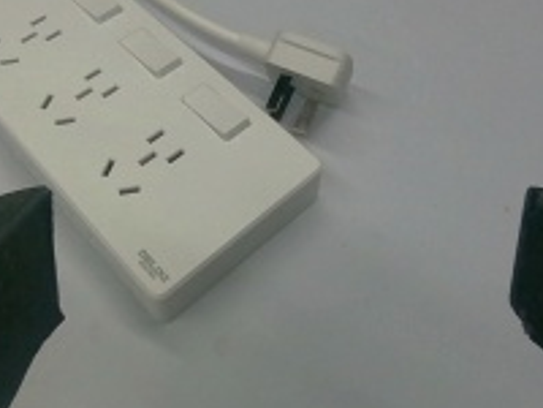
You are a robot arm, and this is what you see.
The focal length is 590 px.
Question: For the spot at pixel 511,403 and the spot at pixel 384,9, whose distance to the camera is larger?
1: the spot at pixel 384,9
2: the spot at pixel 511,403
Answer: 1: the spot at pixel 384,9

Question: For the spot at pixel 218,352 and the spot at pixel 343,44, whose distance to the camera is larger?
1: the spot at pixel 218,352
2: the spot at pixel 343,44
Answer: 2: the spot at pixel 343,44

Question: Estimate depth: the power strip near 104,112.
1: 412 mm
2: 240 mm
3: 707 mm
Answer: 2: 240 mm

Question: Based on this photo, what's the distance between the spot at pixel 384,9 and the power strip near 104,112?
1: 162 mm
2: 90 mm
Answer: 1: 162 mm

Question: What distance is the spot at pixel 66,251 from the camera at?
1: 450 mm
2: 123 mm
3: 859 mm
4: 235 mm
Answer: 4: 235 mm

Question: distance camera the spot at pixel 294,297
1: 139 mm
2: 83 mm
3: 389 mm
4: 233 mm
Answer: 4: 233 mm

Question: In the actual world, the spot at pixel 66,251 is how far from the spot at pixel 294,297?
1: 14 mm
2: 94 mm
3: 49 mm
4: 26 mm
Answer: 2: 94 mm

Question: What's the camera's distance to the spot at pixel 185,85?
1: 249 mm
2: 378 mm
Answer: 1: 249 mm

